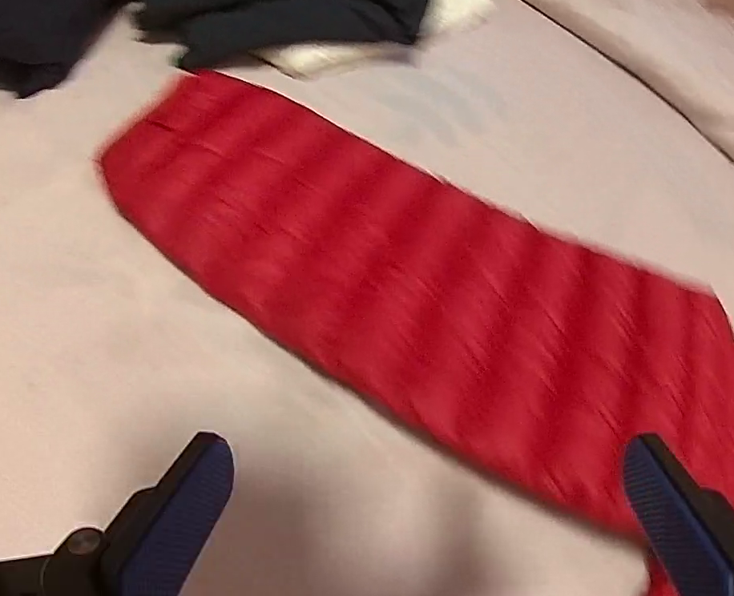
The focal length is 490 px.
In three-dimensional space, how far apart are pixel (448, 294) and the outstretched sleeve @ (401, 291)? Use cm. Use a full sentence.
Taking depth into account, pixel (448, 294) and the outstretched sleeve @ (401, 291) are 2.3 centimetres apart.
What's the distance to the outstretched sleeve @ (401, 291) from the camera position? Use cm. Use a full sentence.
From the lens, the outstretched sleeve @ (401, 291) is about 22.6 centimetres away.
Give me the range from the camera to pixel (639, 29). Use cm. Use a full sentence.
Along the camera's viewing axis, pixel (639, 29) is 51.0 centimetres out.
